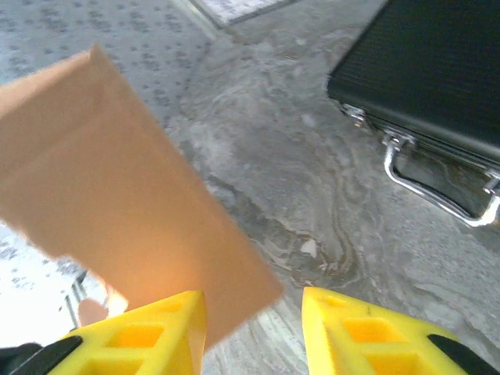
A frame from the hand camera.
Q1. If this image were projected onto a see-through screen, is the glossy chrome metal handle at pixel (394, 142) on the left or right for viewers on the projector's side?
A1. right

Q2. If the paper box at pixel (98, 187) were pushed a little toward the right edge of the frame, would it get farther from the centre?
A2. no

